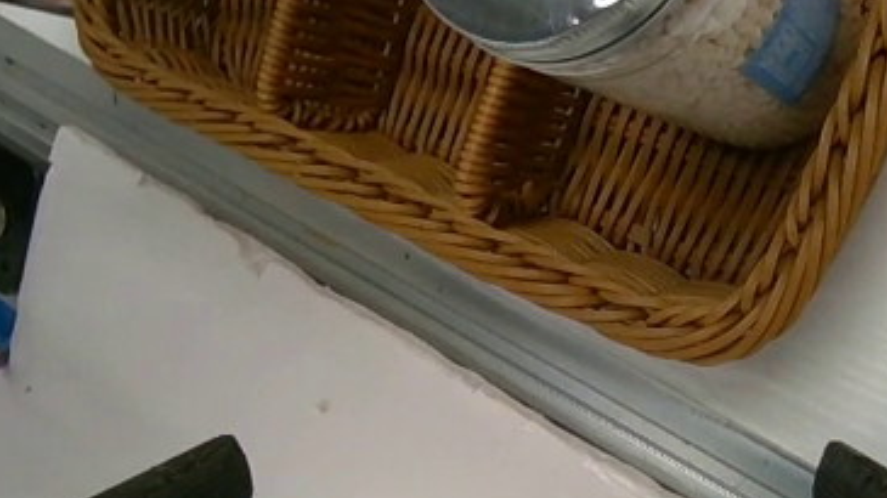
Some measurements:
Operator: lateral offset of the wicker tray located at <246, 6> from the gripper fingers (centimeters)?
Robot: 12.4 to the left
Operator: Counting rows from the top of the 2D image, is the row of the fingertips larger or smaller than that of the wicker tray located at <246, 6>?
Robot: Larger.
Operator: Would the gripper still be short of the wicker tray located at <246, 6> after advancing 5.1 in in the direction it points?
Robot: Yes.
